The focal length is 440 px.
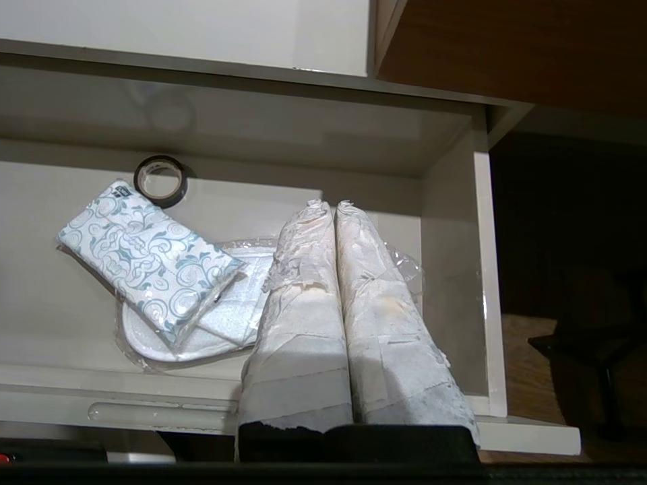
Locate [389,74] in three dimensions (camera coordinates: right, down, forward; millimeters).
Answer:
(55, -141, 366)

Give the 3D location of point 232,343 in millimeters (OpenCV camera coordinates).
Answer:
(-94, 105, 447)

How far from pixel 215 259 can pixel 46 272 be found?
0.216 m

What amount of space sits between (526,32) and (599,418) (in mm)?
973

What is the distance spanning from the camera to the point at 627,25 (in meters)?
0.298

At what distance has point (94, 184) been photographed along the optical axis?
1.718 ft

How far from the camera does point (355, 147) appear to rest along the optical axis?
0.509 meters

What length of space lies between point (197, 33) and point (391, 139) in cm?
22.7

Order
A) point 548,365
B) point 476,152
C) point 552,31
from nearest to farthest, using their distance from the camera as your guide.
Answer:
point 552,31, point 476,152, point 548,365

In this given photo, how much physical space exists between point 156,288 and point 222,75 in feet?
0.710

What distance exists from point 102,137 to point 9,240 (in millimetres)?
166

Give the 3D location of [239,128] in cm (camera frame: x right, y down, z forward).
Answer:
(-9.3, -12.6, 47.7)

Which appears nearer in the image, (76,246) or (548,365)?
(76,246)

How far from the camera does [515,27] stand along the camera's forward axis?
0.998 ft

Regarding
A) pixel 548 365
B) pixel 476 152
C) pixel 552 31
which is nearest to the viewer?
pixel 552 31

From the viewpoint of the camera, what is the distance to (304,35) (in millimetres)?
381

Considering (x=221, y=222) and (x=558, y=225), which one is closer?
(x=221, y=222)

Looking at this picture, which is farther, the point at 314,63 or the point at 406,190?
the point at 406,190

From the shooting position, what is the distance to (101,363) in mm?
468

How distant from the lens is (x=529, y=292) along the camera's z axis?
1009 millimetres

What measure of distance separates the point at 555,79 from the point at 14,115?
54.8 cm

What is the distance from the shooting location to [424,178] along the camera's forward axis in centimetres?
57.4

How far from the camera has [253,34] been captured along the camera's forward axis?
374mm
